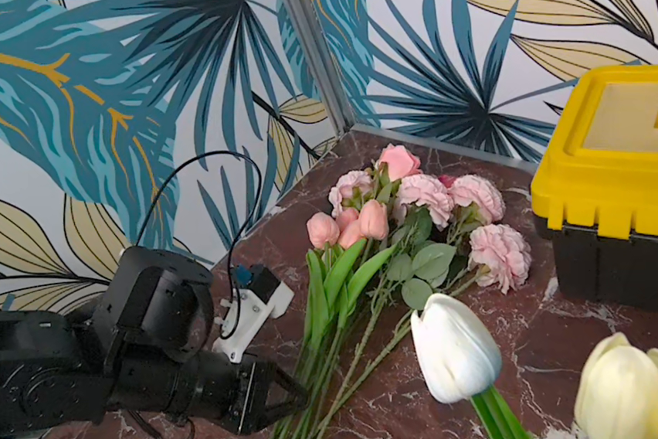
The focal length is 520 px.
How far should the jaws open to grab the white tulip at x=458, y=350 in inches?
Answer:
approx. 1.3 in
